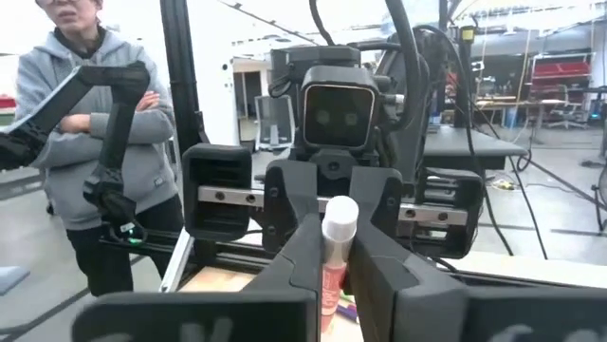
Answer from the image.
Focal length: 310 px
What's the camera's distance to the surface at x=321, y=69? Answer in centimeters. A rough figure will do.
20 centimeters from the camera.
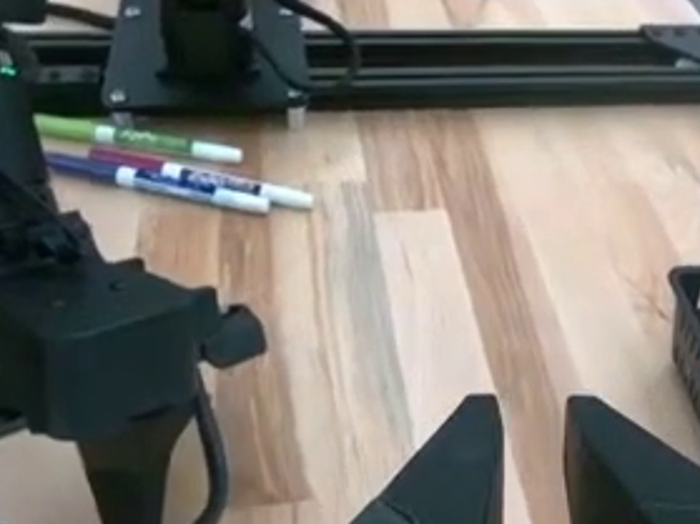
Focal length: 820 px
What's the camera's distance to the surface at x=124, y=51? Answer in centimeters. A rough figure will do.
55 centimeters from the camera.
